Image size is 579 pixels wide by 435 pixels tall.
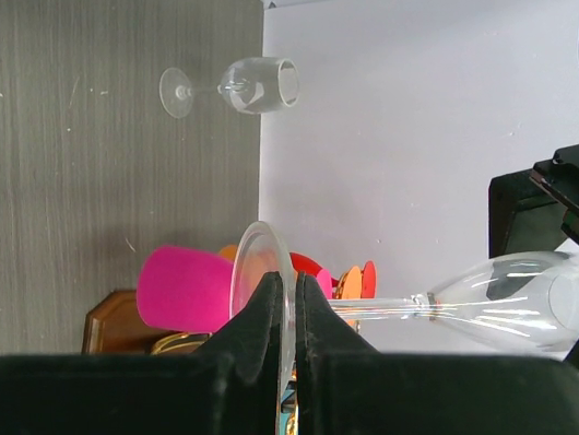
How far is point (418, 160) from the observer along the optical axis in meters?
0.73

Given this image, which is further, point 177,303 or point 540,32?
point 540,32

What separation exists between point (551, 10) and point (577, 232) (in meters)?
0.60

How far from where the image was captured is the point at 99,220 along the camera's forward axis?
1.654ft

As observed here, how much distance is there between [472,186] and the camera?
702 mm

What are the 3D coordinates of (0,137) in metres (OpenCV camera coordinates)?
(-0.268, -0.074, 0.399)

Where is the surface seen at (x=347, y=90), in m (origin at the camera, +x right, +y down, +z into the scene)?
(0.106, -0.230, 0.780)

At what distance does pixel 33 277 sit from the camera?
43.3 cm

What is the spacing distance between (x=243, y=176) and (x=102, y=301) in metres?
0.35

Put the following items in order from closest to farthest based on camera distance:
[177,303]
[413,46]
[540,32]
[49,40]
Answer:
1. [177,303]
2. [49,40]
3. [540,32]
4. [413,46]

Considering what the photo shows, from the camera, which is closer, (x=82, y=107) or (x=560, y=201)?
(x=560, y=201)

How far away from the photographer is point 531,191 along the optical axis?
226 mm

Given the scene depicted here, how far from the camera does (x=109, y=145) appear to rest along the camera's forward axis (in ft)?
1.68

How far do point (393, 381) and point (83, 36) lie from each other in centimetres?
53.9

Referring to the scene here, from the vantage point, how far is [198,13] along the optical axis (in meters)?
0.65

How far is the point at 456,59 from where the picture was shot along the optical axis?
27.61 inches

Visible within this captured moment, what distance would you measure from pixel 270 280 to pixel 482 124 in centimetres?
66.9

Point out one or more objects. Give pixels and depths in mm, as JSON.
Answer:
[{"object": "flute", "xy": [508, 297], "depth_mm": 208}]
